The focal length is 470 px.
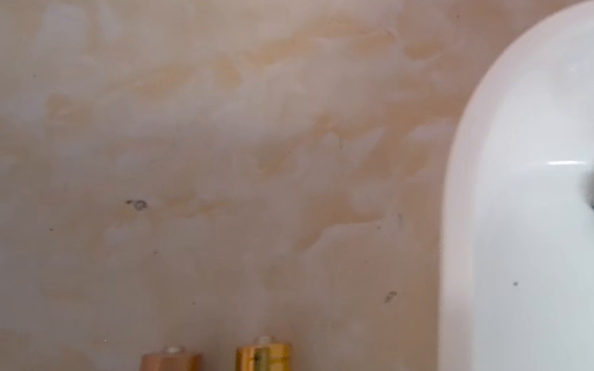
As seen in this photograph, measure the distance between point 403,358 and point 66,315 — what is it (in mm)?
93

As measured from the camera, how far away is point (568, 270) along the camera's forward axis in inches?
5.23

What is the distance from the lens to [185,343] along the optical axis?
149 millimetres

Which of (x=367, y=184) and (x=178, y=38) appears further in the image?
(x=178, y=38)

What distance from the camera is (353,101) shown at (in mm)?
161

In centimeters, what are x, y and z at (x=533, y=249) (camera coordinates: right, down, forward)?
(7.4, 1.9, 13.6)

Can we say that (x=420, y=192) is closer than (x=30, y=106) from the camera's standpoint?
Yes

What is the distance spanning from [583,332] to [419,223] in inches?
2.41

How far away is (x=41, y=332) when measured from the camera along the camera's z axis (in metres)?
0.15

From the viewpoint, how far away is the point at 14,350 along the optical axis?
0.506 feet

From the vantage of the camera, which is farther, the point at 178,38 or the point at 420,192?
the point at 178,38

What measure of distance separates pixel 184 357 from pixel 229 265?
26mm

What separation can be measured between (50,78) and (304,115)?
0.07m

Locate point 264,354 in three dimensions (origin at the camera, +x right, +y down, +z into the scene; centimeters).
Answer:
(-0.7, 4.2, 13.3)

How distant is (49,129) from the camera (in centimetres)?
17.0

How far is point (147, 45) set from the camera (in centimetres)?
17.4

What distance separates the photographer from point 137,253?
6.18 inches

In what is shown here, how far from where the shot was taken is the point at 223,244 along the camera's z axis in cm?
15.4

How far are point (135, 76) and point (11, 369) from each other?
3.26 inches

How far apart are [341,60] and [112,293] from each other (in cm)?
9.4

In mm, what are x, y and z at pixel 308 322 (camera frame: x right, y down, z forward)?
(5, 38, 145)
